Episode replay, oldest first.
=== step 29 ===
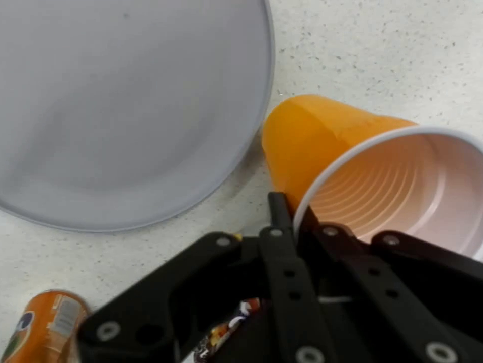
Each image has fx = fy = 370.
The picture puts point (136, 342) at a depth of 7.9 centimeters.
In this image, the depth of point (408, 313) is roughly 8.4 centimeters.
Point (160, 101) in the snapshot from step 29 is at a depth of 27.6 centimeters.
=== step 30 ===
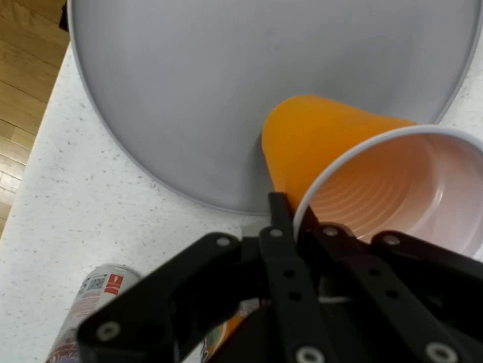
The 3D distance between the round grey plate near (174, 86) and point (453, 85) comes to 19.6 centimeters.
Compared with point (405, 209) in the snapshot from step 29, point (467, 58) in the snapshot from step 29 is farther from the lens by 10.8 centimeters.
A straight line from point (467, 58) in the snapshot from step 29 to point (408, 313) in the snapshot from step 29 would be 29.8 centimeters long.
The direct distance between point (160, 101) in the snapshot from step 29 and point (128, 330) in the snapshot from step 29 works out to 21.9 centimeters.
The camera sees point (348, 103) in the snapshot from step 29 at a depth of 30.8 centimeters.
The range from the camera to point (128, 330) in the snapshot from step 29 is 8.2 centimeters.
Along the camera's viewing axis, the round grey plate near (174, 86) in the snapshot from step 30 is 26.2 centimeters out.
